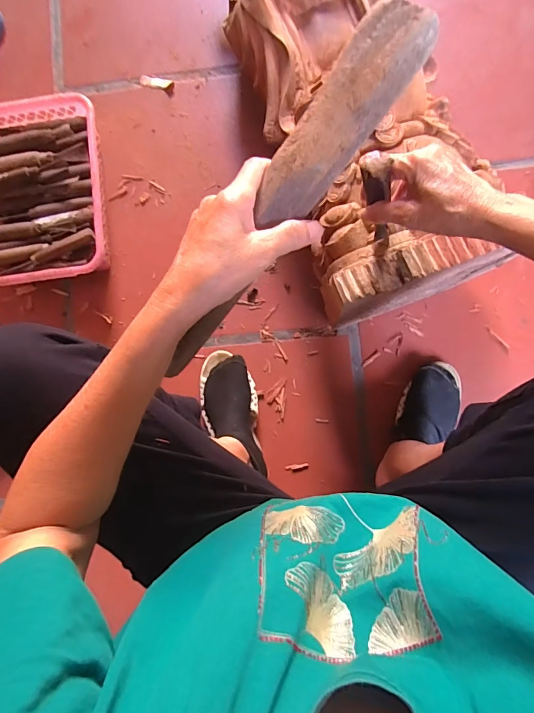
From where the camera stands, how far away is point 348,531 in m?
0.31

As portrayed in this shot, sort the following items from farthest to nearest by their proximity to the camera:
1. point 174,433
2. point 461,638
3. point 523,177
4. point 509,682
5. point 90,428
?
point 523,177
point 174,433
point 90,428
point 461,638
point 509,682

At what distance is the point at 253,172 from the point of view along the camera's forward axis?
11.84 inches

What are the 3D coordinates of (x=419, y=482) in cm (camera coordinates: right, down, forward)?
(16.2, 13.4, 41.5)

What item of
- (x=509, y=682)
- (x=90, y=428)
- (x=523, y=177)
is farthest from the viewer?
(x=523, y=177)

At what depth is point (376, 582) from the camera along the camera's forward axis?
258 millimetres

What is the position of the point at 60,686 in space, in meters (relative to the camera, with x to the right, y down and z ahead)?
(-0.104, 0.167, 0.203)

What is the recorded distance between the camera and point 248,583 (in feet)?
0.80

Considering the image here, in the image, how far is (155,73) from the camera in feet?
2.47

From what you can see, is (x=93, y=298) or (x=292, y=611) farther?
(x=93, y=298)

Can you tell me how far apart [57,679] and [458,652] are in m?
0.21

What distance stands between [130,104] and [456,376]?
0.78m

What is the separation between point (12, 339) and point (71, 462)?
4.91 inches

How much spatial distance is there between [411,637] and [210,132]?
78.4 centimetres

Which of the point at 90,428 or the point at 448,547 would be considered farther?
the point at 90,428

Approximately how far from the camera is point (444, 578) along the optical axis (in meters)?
0.23

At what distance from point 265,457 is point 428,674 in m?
0.48

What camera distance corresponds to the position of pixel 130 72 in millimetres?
757

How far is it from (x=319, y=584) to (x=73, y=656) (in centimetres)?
14.9

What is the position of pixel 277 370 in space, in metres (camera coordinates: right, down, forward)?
(0.019, 0.025, 0.689)

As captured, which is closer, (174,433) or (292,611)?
(292,611)

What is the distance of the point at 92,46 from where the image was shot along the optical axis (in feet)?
2.51

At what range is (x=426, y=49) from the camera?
0.879 ft
